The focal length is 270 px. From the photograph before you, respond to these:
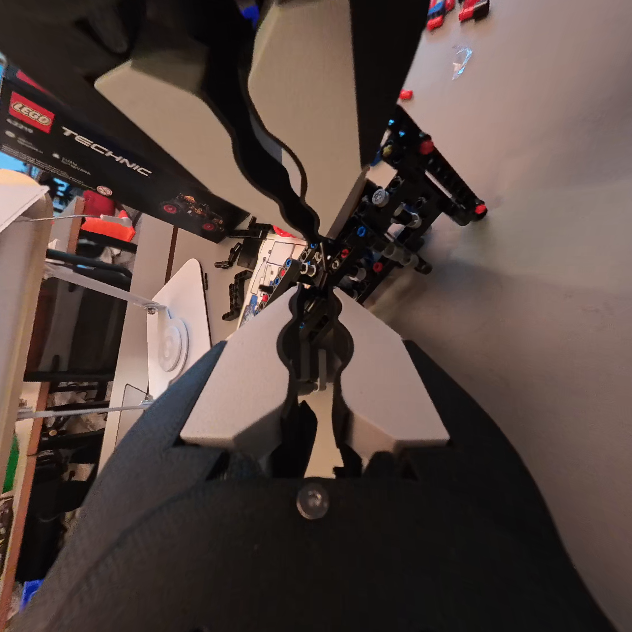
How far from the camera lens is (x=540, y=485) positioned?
12.8 cm

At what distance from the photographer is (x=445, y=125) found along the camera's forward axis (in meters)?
0.18

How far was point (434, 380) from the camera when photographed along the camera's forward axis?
3.09 inches

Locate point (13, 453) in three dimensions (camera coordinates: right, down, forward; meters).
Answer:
(-1.475, 0.671, 1.293)

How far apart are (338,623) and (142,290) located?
21.85 inches

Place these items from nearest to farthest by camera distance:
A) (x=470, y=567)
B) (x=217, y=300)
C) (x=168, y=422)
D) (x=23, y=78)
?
1. (x=470, y=567)
2. (x=168, y=422)
3. (x=23, y=78)
4. (x=217, y=300)

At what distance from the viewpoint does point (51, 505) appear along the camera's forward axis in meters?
1.26

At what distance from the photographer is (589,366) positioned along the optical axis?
123 millimetres

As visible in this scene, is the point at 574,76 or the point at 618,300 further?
the point at 574,76

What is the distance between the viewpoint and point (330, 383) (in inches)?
8.24

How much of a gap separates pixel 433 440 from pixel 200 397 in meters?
0.06

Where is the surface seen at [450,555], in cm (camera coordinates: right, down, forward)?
(2.2, 3.8, 4.3)

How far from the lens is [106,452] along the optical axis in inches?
18.86

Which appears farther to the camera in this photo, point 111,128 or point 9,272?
point 9,272

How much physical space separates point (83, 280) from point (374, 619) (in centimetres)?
38.9

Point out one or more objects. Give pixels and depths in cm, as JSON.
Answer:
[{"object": "pale grey table", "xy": [530, 307], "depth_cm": 14.0}]

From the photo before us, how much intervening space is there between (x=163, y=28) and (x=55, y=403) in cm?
330.8

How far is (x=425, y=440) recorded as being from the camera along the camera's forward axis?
6.3 centimetres
